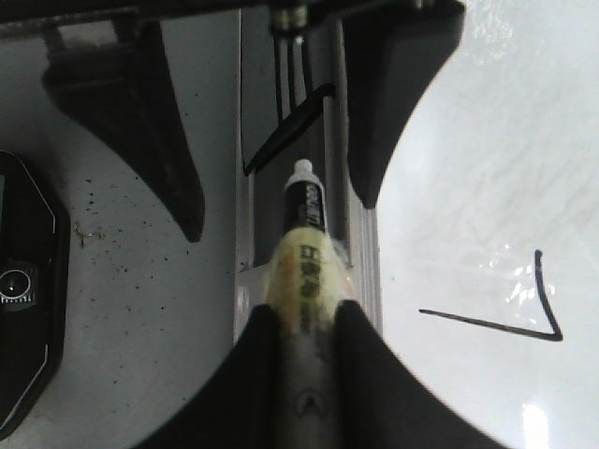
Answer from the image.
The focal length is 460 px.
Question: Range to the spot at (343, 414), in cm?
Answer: 8.8 cm

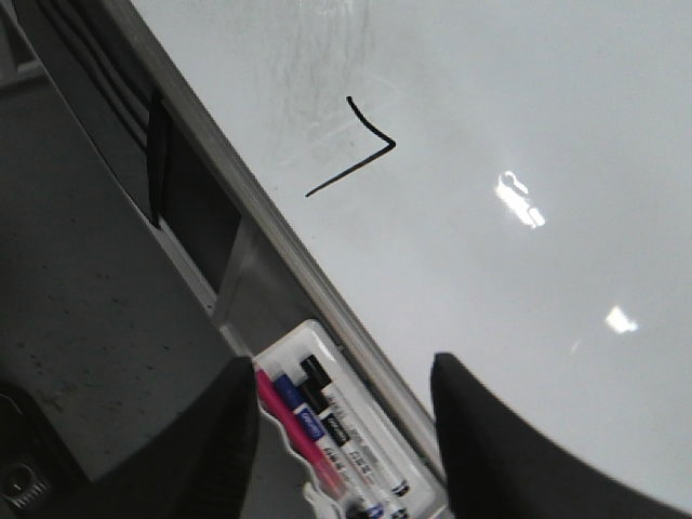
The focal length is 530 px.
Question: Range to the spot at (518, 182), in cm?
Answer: 29.9 cm

